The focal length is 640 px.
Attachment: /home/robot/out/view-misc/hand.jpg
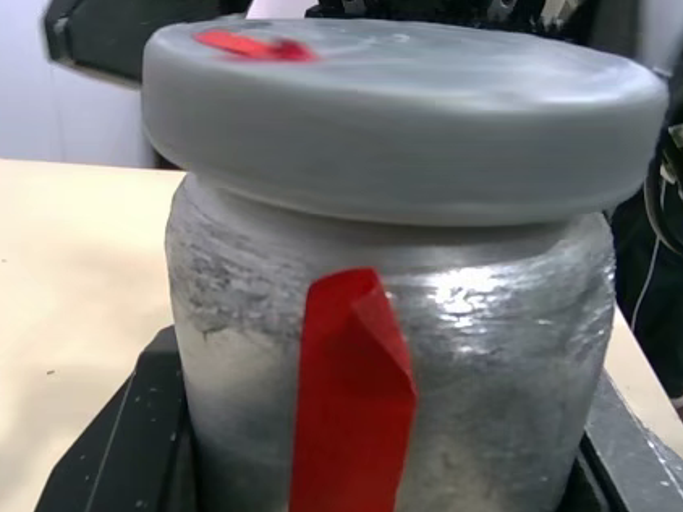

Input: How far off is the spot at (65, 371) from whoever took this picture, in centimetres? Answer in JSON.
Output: {"estimate_cm": 37.3}
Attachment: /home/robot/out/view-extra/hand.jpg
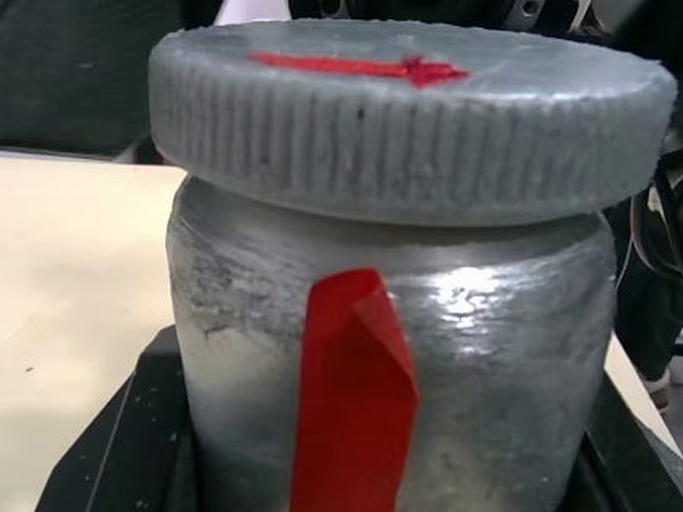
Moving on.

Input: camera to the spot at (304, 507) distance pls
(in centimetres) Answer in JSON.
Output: {"estimate_cm": 5.7}
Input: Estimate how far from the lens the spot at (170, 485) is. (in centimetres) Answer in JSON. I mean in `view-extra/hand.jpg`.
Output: {"estimate_cm": 5.9}
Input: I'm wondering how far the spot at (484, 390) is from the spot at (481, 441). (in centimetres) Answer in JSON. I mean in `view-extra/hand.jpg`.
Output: {"estimate_cm": 0.5}
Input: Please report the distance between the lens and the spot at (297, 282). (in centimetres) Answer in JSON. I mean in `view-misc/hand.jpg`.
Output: {"estimate_cm": 5.6}
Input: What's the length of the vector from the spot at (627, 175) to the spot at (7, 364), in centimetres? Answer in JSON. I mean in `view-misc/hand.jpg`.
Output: {"estimate_cm": 40.0}
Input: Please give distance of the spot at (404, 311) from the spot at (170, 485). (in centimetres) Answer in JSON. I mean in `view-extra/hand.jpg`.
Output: {"estimate_cm": 2.8}
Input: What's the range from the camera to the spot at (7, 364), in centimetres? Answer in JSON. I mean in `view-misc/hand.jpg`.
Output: {"estimate_cm": 37.7}
